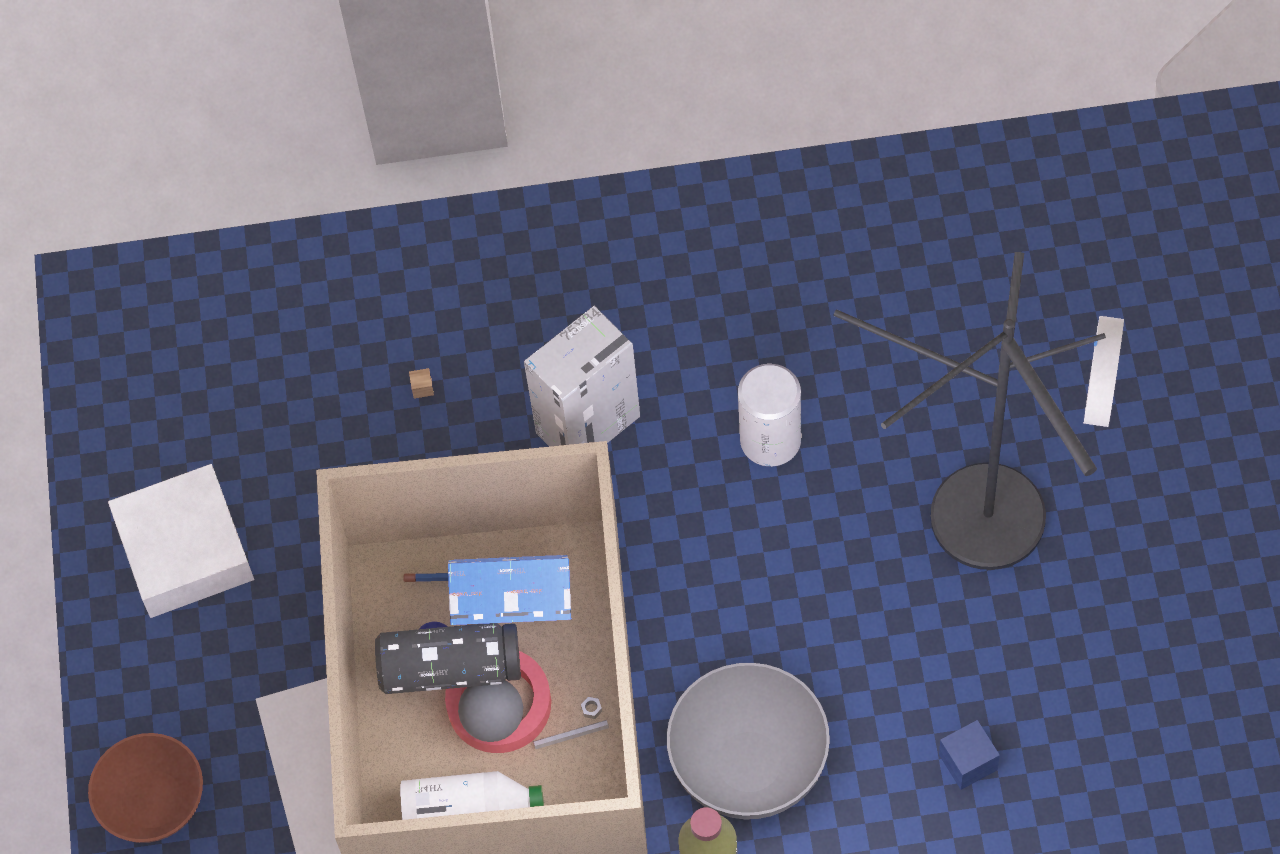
1. How far off is the nut near 595,712 from whoever took this picture?
A. 4.2 ft B. 5.9 ft C. 11.5 ft D. 8.2 ft
C
2. What's the distance from my viewpoint to the box near 180,541?
A. 22.4 ft B. 11.7 ft
B
3. Find the depth of the block near 421,383.
A. 12.1 ft B. 20.4 ft C. 7.1 ft D. 4.2 ft
A
4. Guess how far the bowl near 145,787 is from the lens.
A. 6.5 ft B. 11.5 ft C. 20.4 ft D. 3.6 ft
B
5. From this vantage point, how far off is the point at 379,470?
A. 6.6 ft B. 3.8 ft C. 2.2 ft D. 11.4 ft
D
6. How much distance separates the camera from the point at 46,569?
A. 1.6 ft B. 3.4 ft C. 7.2 ft D. 15.3 ft
D
7. Less than 6 ft from the camera: is that where the point at 202,380 is?
A. Yes B. No
B
